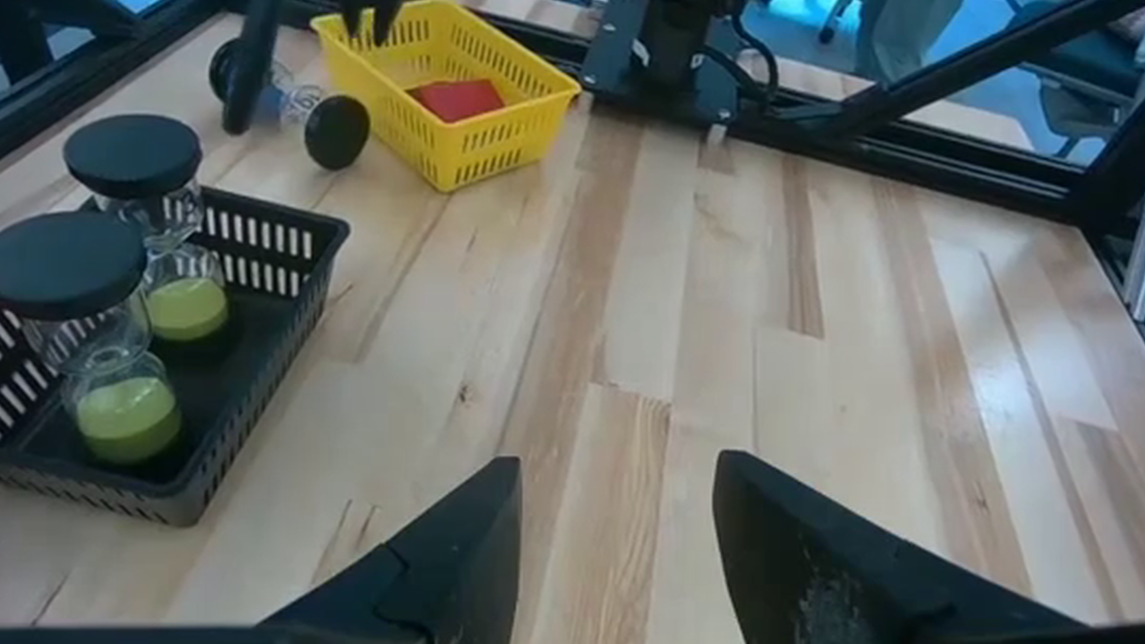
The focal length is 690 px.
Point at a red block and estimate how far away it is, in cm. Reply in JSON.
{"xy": [457, 101], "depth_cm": 46.8}
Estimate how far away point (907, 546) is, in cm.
7.3
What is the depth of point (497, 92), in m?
0.498
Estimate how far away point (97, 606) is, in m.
0.245
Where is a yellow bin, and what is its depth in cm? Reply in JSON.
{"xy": [442, 45], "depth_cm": 52.5}
